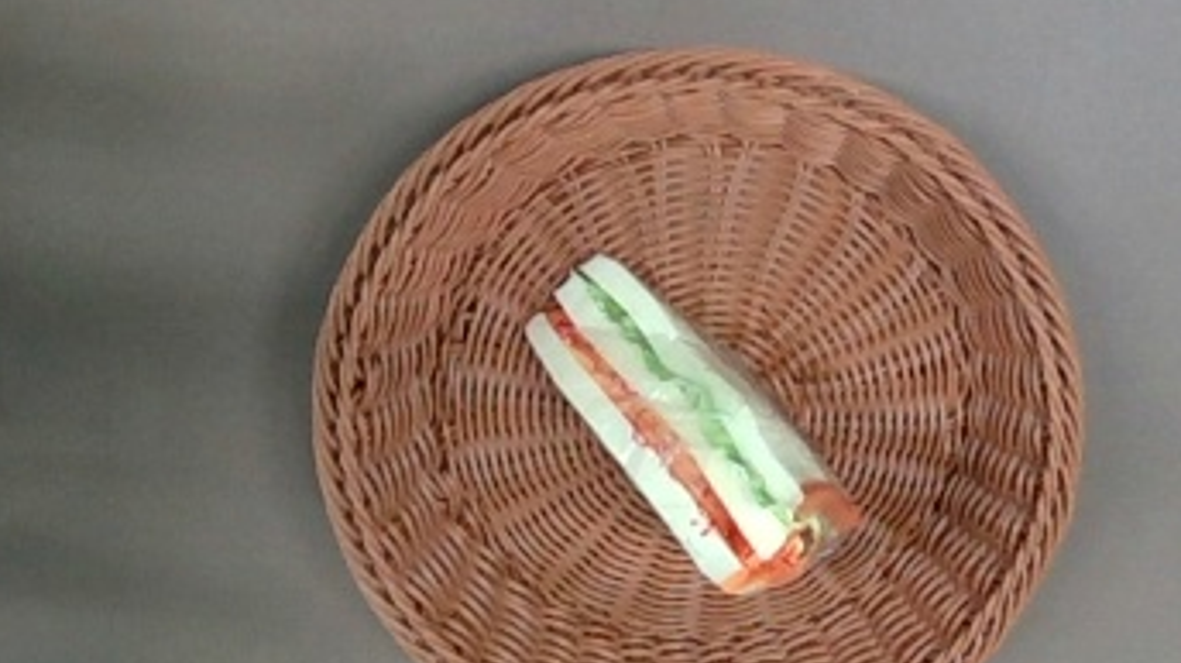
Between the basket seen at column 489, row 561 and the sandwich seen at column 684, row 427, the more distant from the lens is the basket.
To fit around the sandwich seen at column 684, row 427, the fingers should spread 5.4 cm.
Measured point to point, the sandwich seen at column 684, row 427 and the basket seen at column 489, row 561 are 14.2 cm apart.
